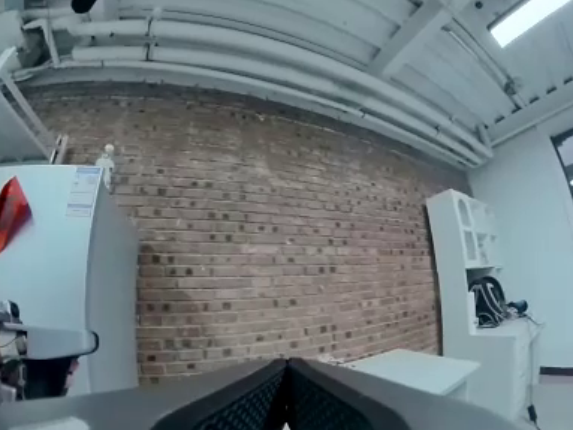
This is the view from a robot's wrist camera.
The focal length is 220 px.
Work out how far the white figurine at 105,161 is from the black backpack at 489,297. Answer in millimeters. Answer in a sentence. The white figurine at 105,161 and the black backpack at 489,297 sit about 2505 millimetres from each other.
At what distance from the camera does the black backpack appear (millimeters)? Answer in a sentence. From the lens, the black backpack is about 1449 millimetres away.
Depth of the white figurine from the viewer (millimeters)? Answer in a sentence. Along the camera's viewing axis, the white figurine is 616 millimetres out.
